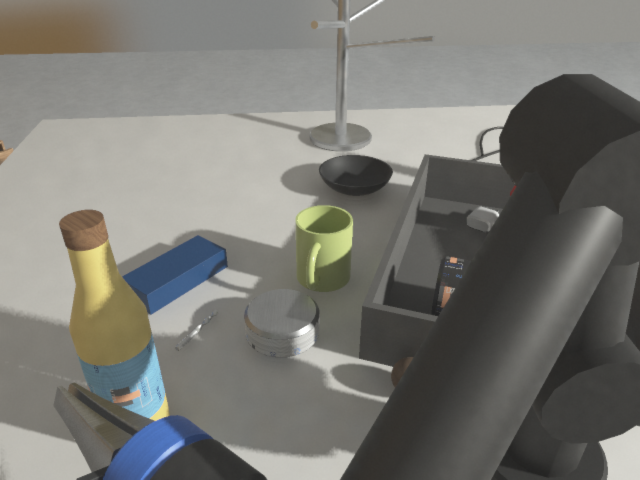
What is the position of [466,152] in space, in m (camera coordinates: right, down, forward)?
(0.289, -0.173, 1.058)

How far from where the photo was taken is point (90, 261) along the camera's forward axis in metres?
0.39

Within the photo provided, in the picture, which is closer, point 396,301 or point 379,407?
point 379,407

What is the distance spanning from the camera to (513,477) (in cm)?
43.1

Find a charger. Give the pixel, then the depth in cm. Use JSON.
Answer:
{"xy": [482, 219], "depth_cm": 79.5}

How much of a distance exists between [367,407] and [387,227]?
346 millimetres

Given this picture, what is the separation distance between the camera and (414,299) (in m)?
0.67

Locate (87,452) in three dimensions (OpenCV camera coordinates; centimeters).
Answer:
(-14.8, 13.5, 34.1)

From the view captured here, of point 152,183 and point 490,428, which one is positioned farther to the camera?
point 152,183

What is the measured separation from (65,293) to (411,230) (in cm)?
48.0

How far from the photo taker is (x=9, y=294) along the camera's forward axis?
67.9 centimetres

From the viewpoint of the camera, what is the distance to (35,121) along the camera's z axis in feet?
10.69

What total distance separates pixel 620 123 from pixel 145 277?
54.6 centimetres

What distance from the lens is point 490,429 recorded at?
256mm

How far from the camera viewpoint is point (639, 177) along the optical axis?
269mm

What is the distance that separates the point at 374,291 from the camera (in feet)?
1.86

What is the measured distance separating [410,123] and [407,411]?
99.7 cm

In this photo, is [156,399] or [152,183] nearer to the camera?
[156,399]
